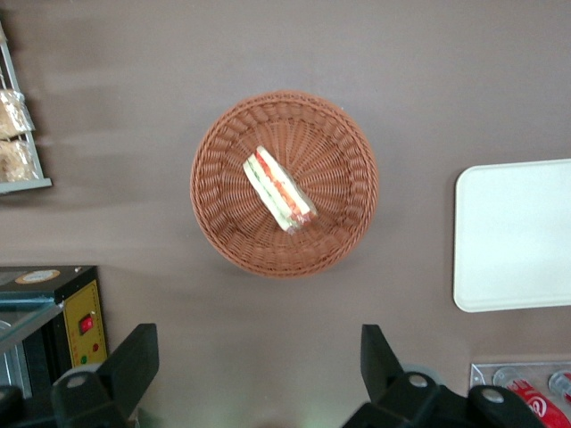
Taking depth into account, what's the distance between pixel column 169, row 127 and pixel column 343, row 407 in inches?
24.4 inches.

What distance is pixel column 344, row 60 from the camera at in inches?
21.8 inches.

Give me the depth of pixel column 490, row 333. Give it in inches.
25.6 inches.

